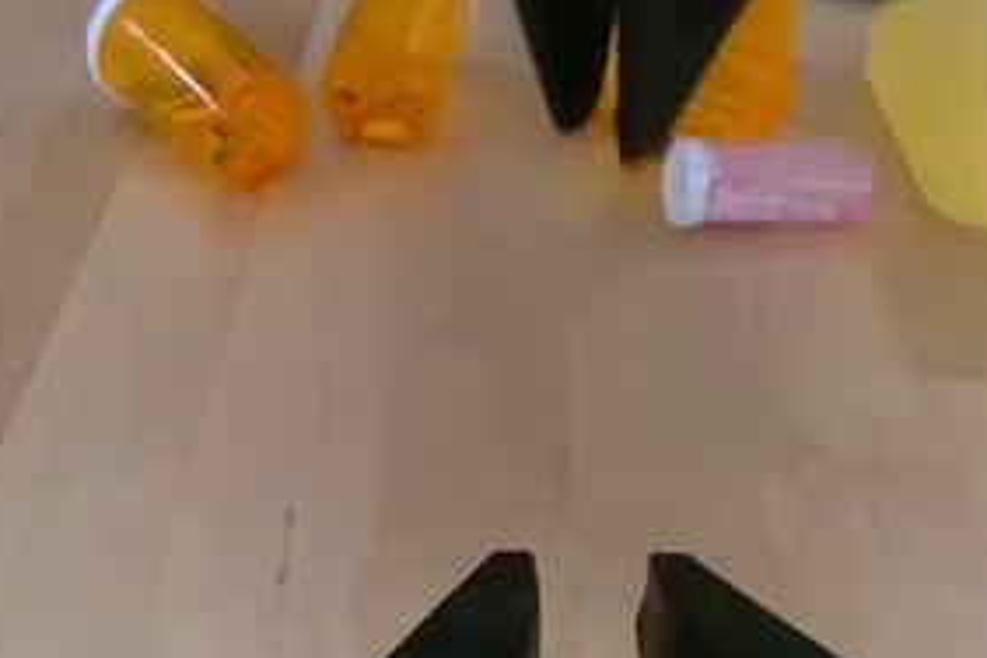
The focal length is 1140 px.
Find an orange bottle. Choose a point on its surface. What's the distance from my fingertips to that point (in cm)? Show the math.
Where the fingertips would meet: at (595, 612), depth ≈ 11.0 cm
Orange bottle: at (180, 68), depth ≈ 34.9 cm
Ahead = object depth - fingertip depth = 34.9 - 11.0 = 23.9 cm
Right of the fingertips ≈ -10.6 cm
Down from the fingertips ≈ -12.6 cm
Distance = √(ahead² + right² + down²) = √(23.9² + (-10.6)² + (-12.6)²) = 29.0 cm
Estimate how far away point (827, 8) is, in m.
0.478
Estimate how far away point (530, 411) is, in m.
0.297
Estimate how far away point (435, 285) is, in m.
0.333
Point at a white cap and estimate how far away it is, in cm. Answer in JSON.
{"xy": [694, 169], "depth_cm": 33.9}
